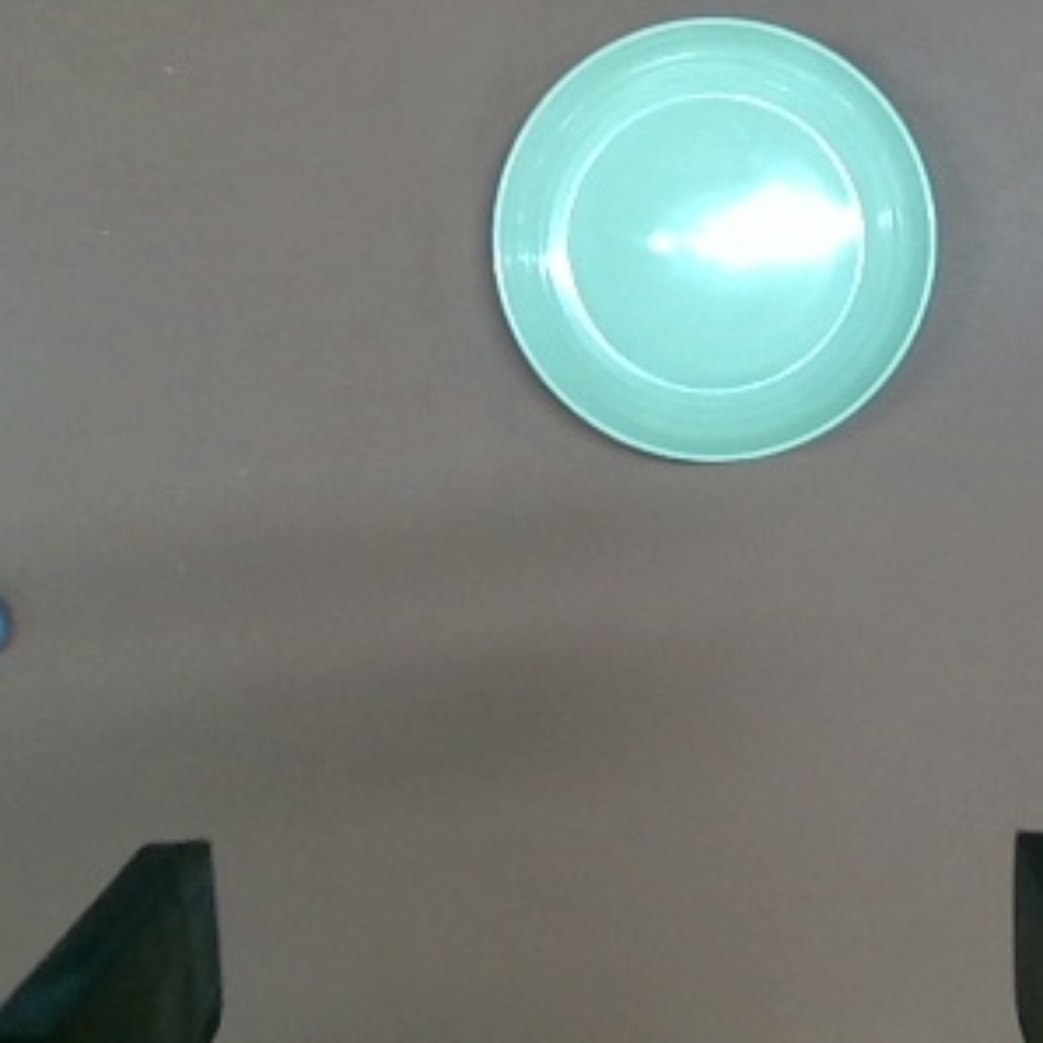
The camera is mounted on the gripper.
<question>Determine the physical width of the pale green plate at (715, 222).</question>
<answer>around 19.6 cm</answer>
